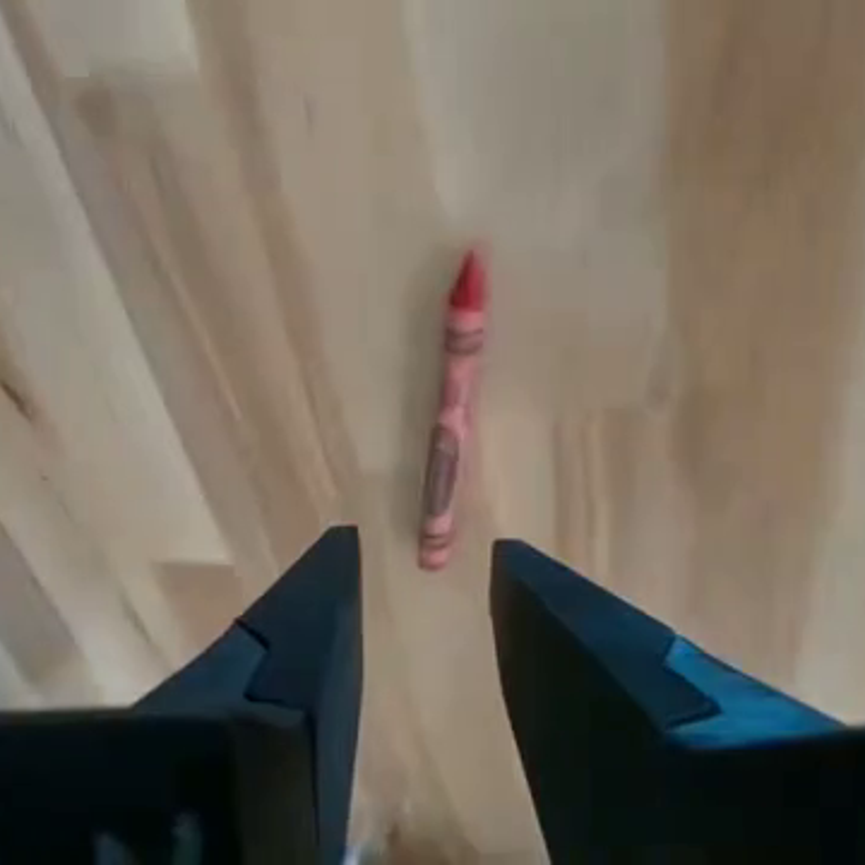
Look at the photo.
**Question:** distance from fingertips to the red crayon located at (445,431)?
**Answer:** Approx. 9.2 centimetres.

